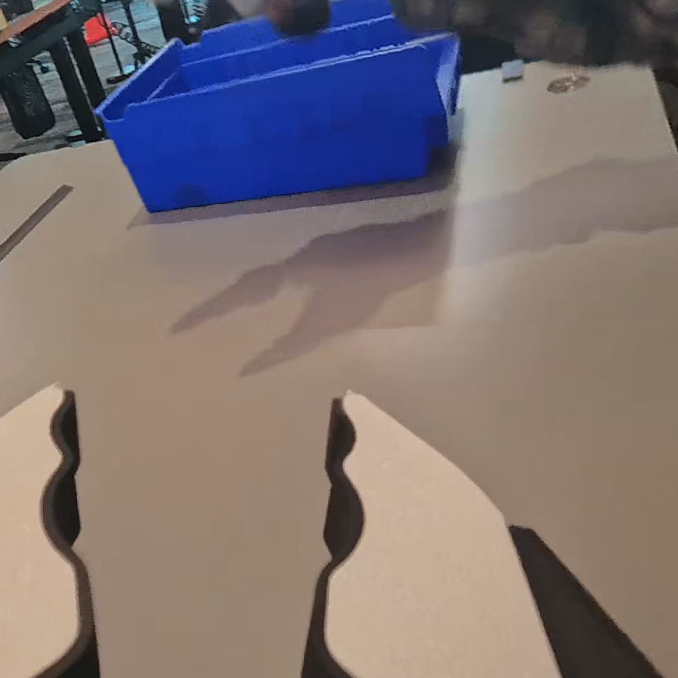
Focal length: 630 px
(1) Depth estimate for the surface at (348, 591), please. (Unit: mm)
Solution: 77 mm
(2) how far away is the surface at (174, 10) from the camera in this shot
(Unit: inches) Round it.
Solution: 161 in
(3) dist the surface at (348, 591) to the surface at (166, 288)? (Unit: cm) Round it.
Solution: 45 cm
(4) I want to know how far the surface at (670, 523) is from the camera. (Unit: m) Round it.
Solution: 0.28 m
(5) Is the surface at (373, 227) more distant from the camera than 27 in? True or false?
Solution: false
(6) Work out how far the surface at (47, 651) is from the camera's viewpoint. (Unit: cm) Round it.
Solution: 6 cm
